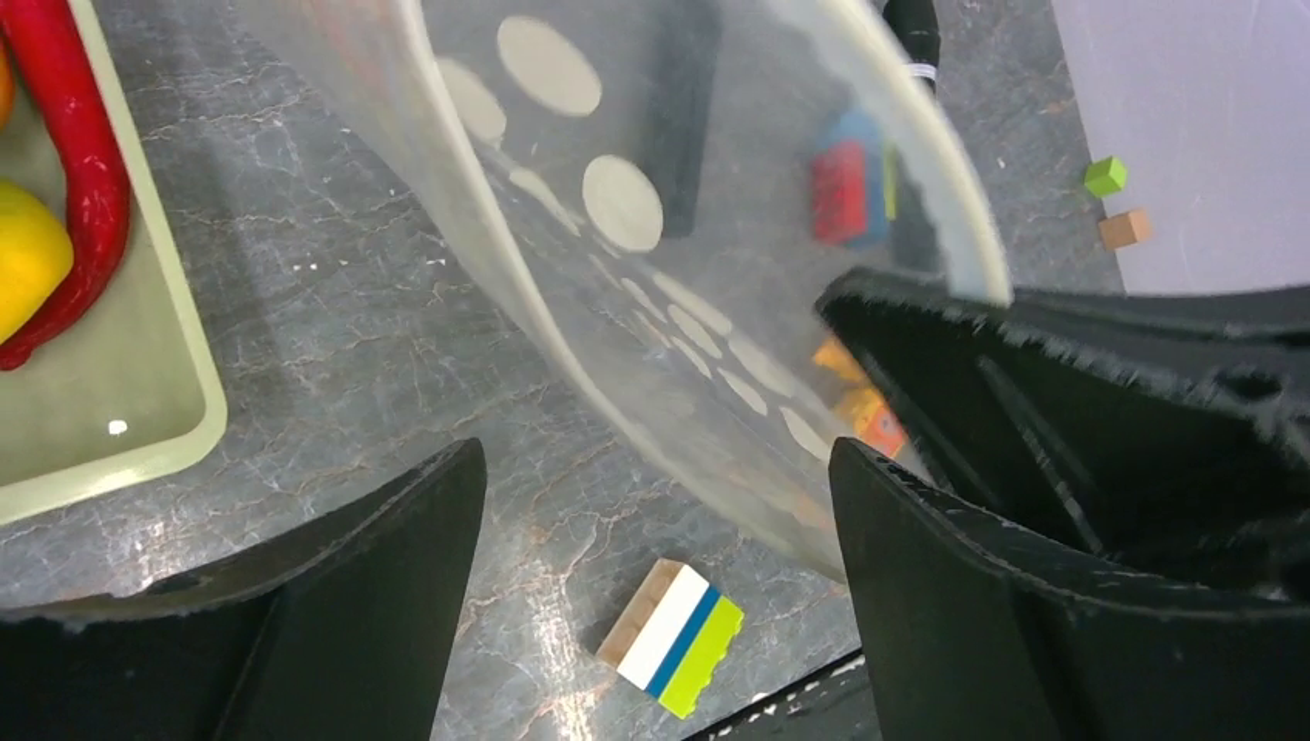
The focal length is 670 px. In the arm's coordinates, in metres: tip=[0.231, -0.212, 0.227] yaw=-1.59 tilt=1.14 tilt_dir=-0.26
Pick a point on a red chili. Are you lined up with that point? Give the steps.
Red chili: at (88, 169)
Going straight down, the gripper lands at: (463, 483)
Offset right in the image ≈ -0.157 m
Offset up in the image ≈ 0.121 m
Image right, in the arm's axes = (cos(yaw), sin(yaw)) = (cos(-1.59), sin(-1.59)) = (-0.019, -1.000)
Image up, in the arm's axes = (-sin(yaw), cos(yaw)) = (1.000, -0.019)
Move = offset right × image right + offset up × image up = -0.157 × (-0.019, -1.000) + 0.121 × (1.000, -0.019) = (0.124, 0.155) m
New position = tip + move = (0.231, -0.212) + (0.124, 0.155) = (0.355, -0.057) m
Distance to move = √(0.124² + 0.155²) = 0.198 m
Lined up (within 0.02 m)? 0.198 ≥ 0.02, so no
